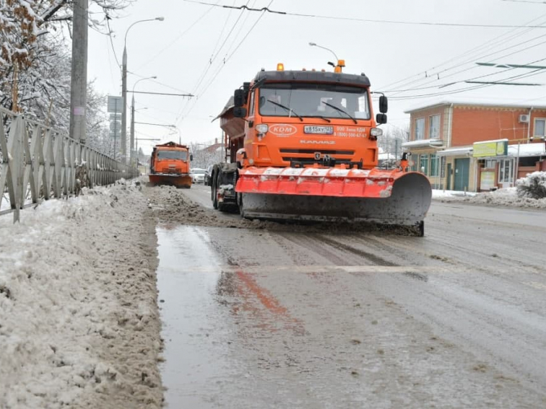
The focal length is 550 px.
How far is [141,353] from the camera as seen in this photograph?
3.34 metres

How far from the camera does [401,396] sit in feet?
9.63

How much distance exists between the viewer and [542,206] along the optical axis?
23.1 metres

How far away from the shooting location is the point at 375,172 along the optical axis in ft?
30.5

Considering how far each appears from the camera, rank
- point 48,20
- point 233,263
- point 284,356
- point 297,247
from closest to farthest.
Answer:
point 284,356 → point 233,263 → point 297,247 → point 48,20

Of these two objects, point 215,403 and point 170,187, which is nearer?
point 215,403

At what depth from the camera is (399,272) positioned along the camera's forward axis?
20.1 feet

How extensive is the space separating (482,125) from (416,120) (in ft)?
21.4

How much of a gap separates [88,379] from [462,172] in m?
43.0

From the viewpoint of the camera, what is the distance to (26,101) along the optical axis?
18.4m

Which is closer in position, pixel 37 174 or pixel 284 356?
pixel 284 356

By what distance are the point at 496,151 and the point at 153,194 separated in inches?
928

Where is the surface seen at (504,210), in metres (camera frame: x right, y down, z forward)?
(8.40, 0.24, 20.33)

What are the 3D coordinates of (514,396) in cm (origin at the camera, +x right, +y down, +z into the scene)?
(127, 101, 296)

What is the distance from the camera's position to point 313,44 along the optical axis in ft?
101

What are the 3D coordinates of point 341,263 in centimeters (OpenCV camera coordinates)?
(82, 70, 660)

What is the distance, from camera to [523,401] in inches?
114

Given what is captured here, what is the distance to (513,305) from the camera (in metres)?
4.80

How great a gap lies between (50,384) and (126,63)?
3372 centimetres

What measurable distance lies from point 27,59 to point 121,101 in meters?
29.1

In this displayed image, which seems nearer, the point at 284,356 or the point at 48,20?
the point at 284,356

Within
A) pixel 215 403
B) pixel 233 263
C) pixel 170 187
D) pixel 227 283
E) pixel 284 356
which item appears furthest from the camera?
pixel 170 187

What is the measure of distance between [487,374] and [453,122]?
141 feet
